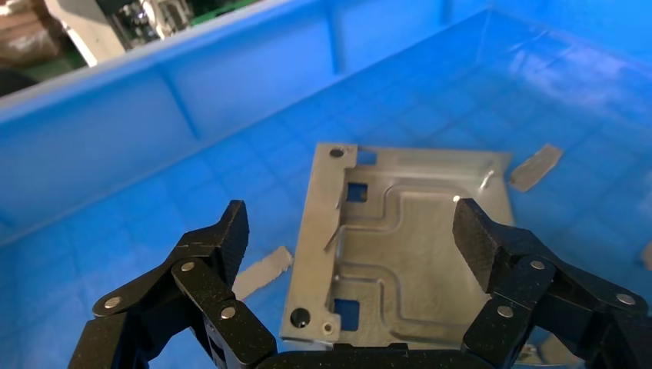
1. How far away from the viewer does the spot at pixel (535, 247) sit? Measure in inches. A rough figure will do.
5 inches
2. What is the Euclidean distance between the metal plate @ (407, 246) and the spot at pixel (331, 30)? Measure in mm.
214 millimetres
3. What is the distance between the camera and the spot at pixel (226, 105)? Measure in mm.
302 millimetres
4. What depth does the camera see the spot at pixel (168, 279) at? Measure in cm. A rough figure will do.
11 centimetres
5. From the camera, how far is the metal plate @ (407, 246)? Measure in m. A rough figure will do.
0.23 metres
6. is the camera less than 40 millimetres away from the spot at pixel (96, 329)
Nope
